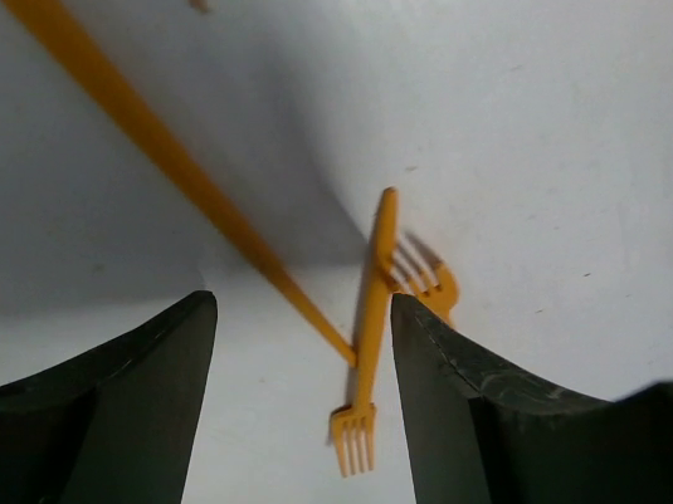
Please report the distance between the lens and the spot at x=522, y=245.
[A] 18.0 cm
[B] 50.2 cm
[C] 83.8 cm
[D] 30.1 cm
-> [A] 18.0 cm
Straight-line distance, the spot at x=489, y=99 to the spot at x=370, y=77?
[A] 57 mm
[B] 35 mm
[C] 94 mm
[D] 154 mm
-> [B] 35 mm
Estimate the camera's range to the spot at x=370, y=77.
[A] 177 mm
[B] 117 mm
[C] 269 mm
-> [B] 117 mm
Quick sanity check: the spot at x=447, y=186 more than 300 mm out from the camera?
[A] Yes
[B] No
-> [B] No
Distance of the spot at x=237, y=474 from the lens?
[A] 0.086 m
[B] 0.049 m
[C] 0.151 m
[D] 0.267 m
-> [D] 0.267 m
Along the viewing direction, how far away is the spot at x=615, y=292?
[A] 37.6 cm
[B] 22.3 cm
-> [B] 22.3 cm
